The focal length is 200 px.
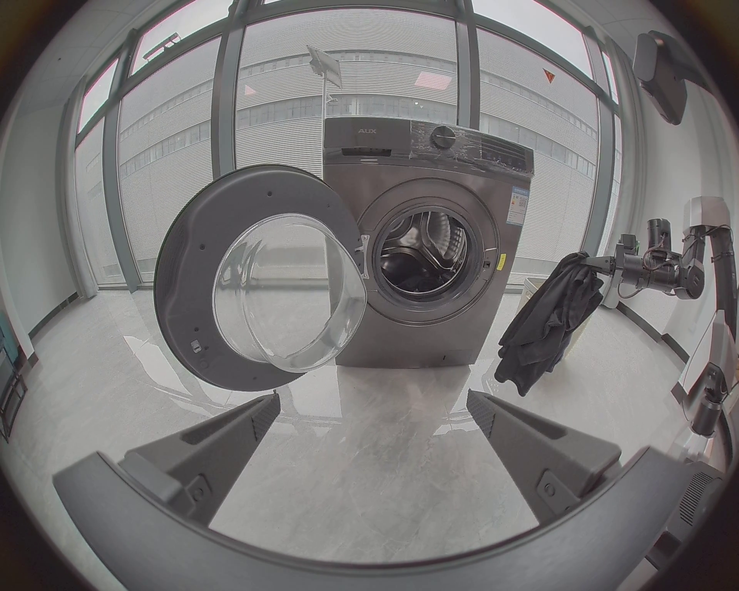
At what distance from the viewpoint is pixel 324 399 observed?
65.0 centimetres

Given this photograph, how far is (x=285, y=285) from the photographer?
0.334m

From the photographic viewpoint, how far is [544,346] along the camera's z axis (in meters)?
0.331

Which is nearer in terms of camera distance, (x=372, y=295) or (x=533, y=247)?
(x=372, y=295)

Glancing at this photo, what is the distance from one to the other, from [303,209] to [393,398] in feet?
2.157

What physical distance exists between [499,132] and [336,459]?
6.131 feet

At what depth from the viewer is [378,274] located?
0.586 metres

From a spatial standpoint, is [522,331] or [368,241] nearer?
[522,331]

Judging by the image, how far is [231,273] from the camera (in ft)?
0.855

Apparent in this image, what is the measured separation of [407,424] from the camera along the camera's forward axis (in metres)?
0.578

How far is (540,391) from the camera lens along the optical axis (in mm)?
632

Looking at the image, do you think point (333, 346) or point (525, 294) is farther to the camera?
point (525, 294)

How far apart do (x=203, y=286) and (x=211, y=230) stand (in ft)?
0.261

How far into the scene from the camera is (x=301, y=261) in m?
0.346

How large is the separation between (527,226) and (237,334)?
183.9 cm

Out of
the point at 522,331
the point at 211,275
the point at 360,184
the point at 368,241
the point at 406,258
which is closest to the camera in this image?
the point at 211,275

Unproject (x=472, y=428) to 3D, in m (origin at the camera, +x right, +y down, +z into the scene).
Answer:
(0.347, 0.447, 0.545)

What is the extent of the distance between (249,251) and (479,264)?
59.8 cm

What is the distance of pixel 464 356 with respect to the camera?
75.0 cm

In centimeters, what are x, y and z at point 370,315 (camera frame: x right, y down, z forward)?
(0.5, 6.7, 65.1)

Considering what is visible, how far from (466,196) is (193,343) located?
670mm

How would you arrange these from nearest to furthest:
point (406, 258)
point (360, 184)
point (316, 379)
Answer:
1. point (360, 184)
2. point (316, 379)
3. point (406, 258)

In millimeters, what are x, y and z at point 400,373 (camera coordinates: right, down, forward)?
(127, 316, 774)
